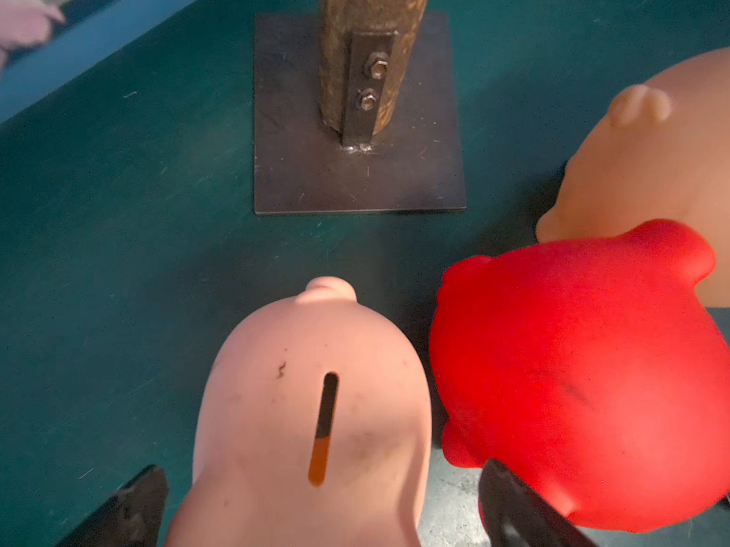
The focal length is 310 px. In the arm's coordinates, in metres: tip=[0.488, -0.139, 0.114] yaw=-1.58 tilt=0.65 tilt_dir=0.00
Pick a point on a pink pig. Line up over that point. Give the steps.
Pink pig: at (263, 423)
Where the gripper would land: (320, 394)
Offset right in the picture ≈ -0.017 m
Offset up in the picture ≈ 0.009 m, after correcting for the viewing angle (in raw pixels, the point is below the landing spot)
Picture right, in the arm's axes = (cos(yaw), sin(yaw)) = (cos(-1.58), sin(-1.58)) = (-0.009, -1.000)
Picture up, in the arm's axes = (-sin(yaw), cos(yaw)) = (1.000, -0.009)
Move = offset right · picture right + offset up · picture up = -0.017 · (-0.009, -1.000) + 0.009 · (1.000, -0.009) = (0.009, 0.017) m
New position = tip + move = (0.488, -0.139) + (0.009, 0.017) = (0.497, -0.122) m
Length of the move = √(0.009² + 0.017²) = 0.019 m
Already lined up (within 0.02 m)? 0.019 < 0.02, so yes
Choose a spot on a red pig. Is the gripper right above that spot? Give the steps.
Red pig: at (577, 376)
Where the gripper would land: (320, 394)
Offset right in the picture ≈ 0.089 m
Offset up in the picture ≈ 0.021 m
Picture right, in the arm's axes = (cos(yaw), sin(yaw)) = (cos(-1.58), sin(-1.58)) = (-0.009, -1.000)
Picture up, in the arm's axes = (-sin(yaw), cos(yaw)) = (1.000, -0.009)
Move = offset right · picture right + offset up · picture up = 0.089 · (-0.009, -1.000) + 0.021 · (1.000, -0.009) = (0.020, -0.089) m
New position = tip + move = (0.488, -0.139) + (0.020, -0.089) = (0.508, -0.228) m
Length of the move = √(0.020² + (-0.089)²) = 0.091 m
Lined up (within 0.02 m)? 0.091 ≥ 0.02, so no
